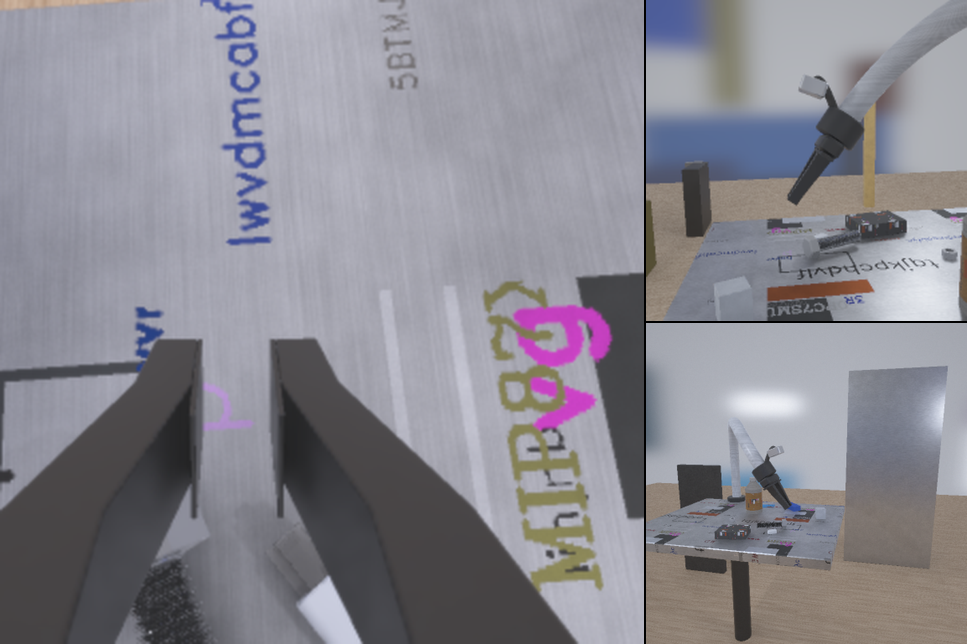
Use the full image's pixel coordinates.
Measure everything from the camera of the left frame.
Q: Could you tell me the side and height adjustment to line the gripper up with the plug at 312,587? Measure in inches. No need to be exact.
A: right: 1 in and down: 3 in
Q: So how far away from us is the plug at 312,587 in this picture? Measure in inches. No need to be exact.
A: 9 in
